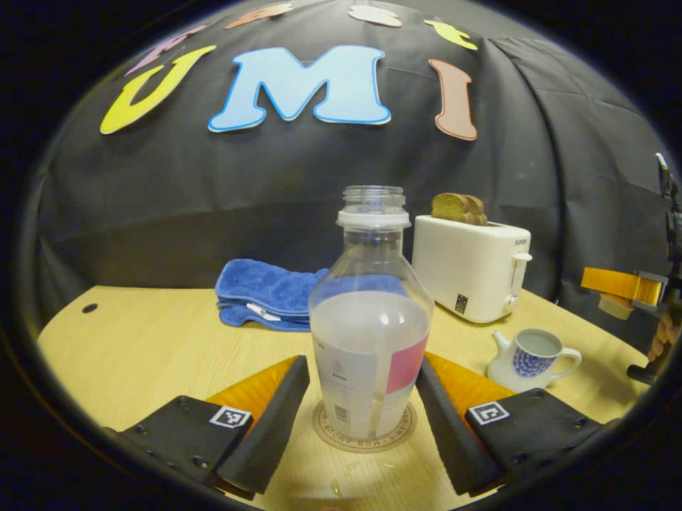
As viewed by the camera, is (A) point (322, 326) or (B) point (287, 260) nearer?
(A) point (322, 326)

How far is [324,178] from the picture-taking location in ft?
1.371

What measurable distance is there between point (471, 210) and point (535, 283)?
0.474 m

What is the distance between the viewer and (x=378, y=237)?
3.95 inches

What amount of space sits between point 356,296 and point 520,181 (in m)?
0.631

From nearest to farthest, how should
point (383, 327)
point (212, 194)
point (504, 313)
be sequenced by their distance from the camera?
point (383, 327) < point (504, 313) < point (212, 194)

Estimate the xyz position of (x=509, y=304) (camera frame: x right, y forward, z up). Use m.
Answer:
(0.281, 0.295, -0.091)

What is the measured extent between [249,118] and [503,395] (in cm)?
57.5

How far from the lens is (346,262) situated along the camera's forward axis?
0.356ft

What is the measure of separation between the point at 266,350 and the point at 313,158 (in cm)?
39.0

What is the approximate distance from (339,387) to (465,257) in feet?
1.016

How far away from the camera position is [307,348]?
0.959 feet

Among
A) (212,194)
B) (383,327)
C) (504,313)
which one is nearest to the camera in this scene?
(383,327)

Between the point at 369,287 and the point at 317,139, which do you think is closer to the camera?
the point at 369,287

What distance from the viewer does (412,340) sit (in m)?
0.093

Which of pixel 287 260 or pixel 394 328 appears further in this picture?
pixel 287 260

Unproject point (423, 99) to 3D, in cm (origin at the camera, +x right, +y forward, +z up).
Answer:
(18.3, 38.0, 41.3)

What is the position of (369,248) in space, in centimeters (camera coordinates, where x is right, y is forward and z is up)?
(1.3, 10.3, 0.4)

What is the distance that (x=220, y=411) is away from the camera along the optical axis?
63 mm

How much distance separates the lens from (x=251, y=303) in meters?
0.353

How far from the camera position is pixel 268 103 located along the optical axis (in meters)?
0.363

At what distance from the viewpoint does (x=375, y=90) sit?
1.211 ft

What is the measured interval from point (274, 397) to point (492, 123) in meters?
0.712
